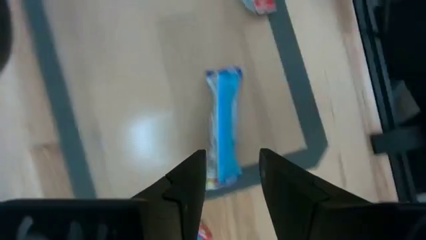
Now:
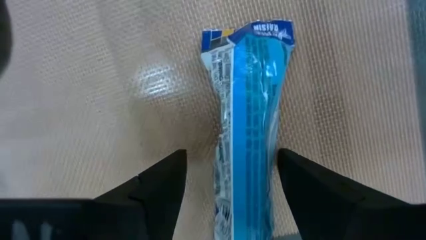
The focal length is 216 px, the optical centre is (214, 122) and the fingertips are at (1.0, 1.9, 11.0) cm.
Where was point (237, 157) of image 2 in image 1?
[220, 119]
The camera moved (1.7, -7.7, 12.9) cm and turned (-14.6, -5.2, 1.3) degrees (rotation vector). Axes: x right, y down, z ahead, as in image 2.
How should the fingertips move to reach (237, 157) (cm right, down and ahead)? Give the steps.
Match in image 1: (220, 119)
Lens distortion: small
With the camera's turn undone = (220, 119) rotated by (14.6, 5.2, -1.3) degrees = (240, 62)
Parallax in y = 62 - 157 = -95 px
Pixels from centre = 62 - 122 = -60 px
Depth = (focal length * move down - pixels from centre * move ahead) / parallax = (216 * (-7.7) - (-60) * 12.9) / (-95) = (-1663.2 - (-774)) / (-95) = -889.2 / (-95) = 9.4 cm
Right of the camera = (x - centre x) * depth / focal length = (237 - 214) * 9.4 / 216 = 1.0 cm
Down from the camera = (y - centre y) * depth / focal length = (157 - 122) * 9.4 / 216 = 1.5 cm
From the fingertips = (right, down, depth) - fingertips = (1.0, 1.5, 9.4) - (1.0, 1.9, 11.0) = (0.0, -0.4, -1.6) cm
Would closing now pinch that exact spot? yes
